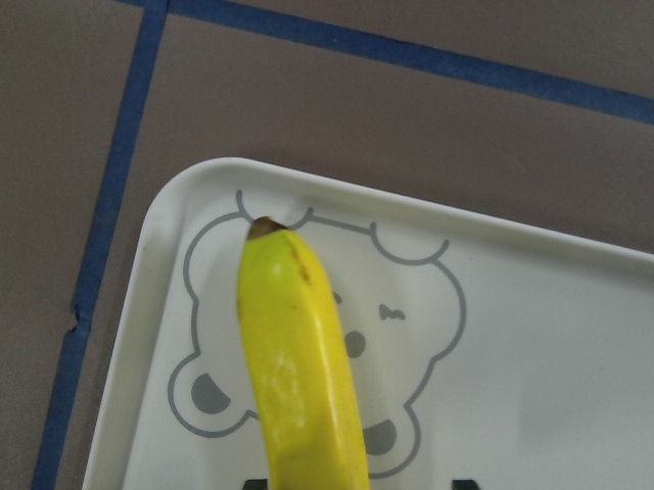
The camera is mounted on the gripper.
Point (x=33, y=254) — depth? Give it in centimeters. Round it. Leave out the unit. Answer: 20
Give the depth of point (x=66, y=176) relative to the camera. Give it in centimeters. Round it. Leave out the unit. Answer: 19
What's the z-distance of point (x=462, y=296) from the camera? Give it in centimeters. Round it. Leave out the unit. Answer: 18
Depth estimate for the bear drawing at (x=409, y=328), please. Give it in centimeters. Round it. Leave out the unit. Answer: 19
